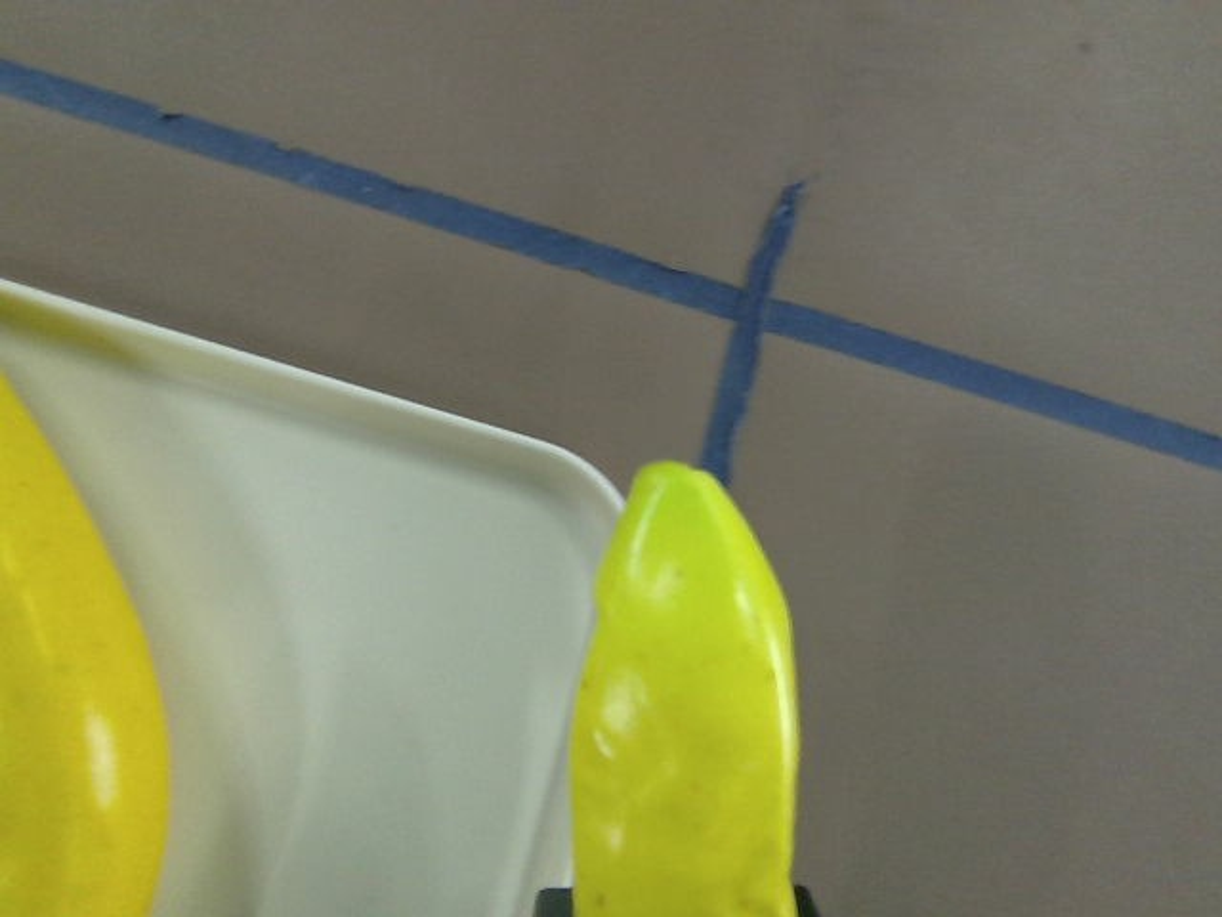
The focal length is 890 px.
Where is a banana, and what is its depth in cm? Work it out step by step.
Position in the image: (684, 717)
Edge pixels: (579, 689), (795, 689)
Size in the image = 795 - 579 = 216 px
Real size ~ 3.6 cm
Depth = focal length * real size / size in the image = 890 * 3.6 / 216 = 14.8 cm
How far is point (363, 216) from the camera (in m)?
0.241
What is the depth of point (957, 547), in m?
0.244
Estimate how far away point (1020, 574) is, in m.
0.245
